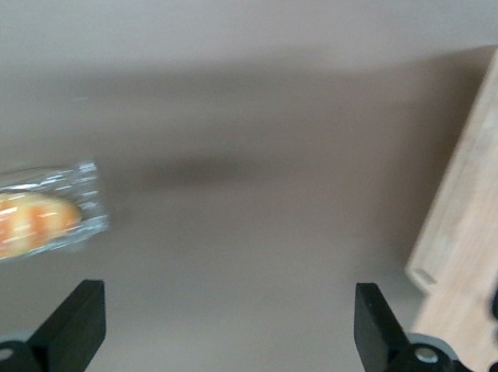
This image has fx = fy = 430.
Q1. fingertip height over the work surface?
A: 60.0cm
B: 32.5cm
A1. B: 32.5cm

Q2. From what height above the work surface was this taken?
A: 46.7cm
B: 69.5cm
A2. A: 46.7cm

